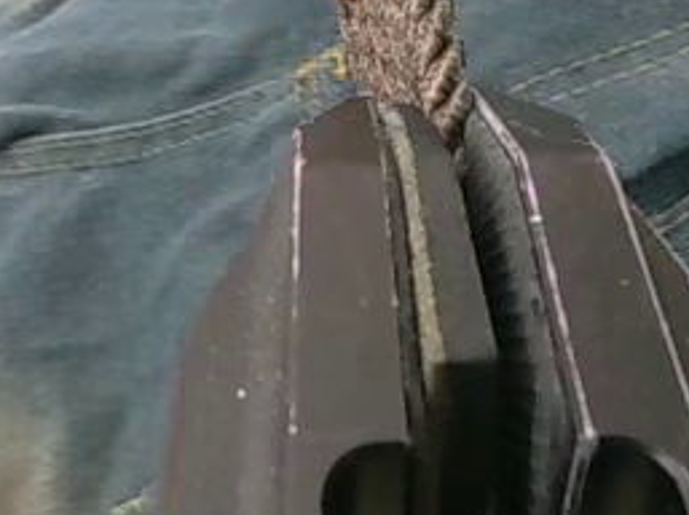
Range to point column 170, row 226? Reply in plain English. Answer: In camera coordinates, point column 170, row 226 has a depth of 0.284 m.
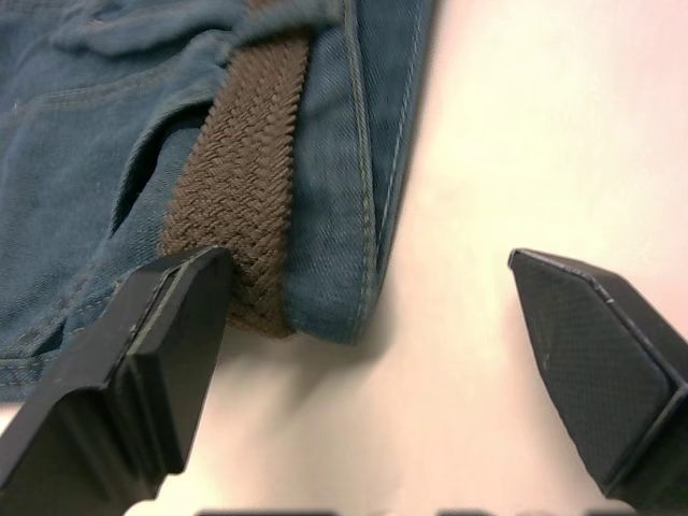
Range to point column 502, row 493? Reply in plain English. Answer: In camera coordinates, point column 502, row 493 has a depth of 0.104 m.
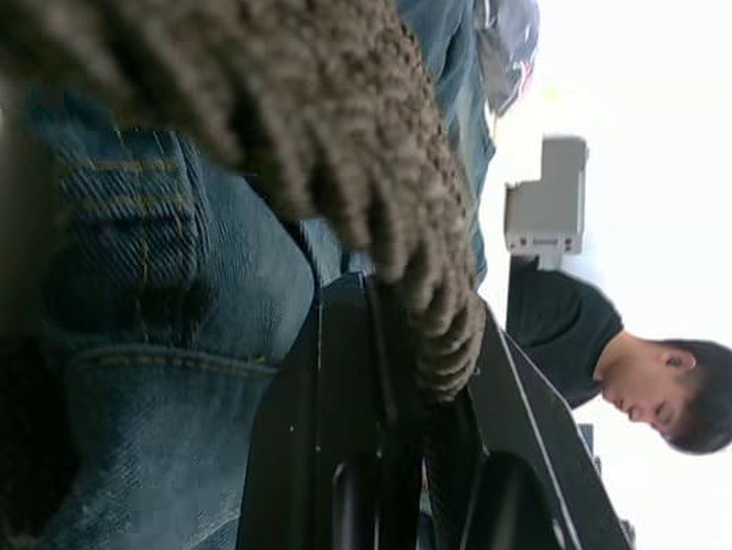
Range to point column 105, row 219? Reply in plain English. Answer: In camera coordinates, point column 105, row 219 has a depth of 0.094 m.
